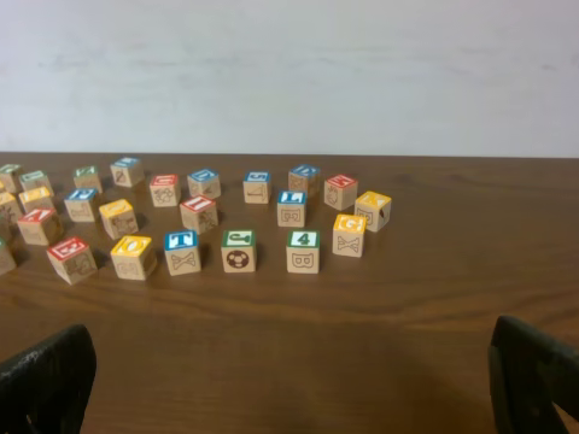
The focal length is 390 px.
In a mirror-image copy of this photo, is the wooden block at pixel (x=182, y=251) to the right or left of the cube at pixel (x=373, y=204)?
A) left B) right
B
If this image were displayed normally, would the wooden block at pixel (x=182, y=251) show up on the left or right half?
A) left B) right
A
